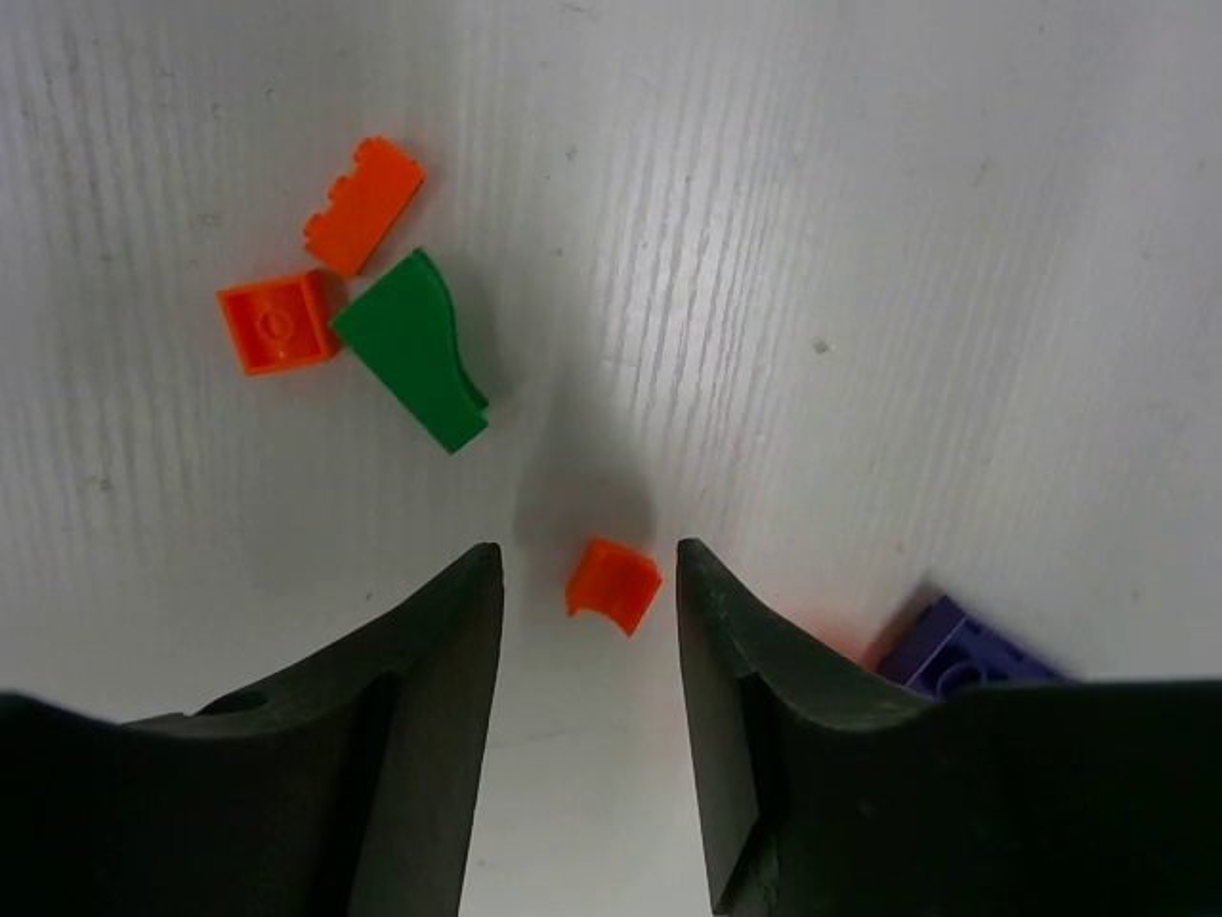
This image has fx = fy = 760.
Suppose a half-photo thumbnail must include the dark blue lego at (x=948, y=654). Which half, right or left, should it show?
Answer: right
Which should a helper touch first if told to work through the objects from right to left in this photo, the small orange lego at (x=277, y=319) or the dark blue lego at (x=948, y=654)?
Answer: the dark blue lego
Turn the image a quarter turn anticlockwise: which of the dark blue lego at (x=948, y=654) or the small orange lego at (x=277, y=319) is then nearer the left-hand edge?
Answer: the small orange lego
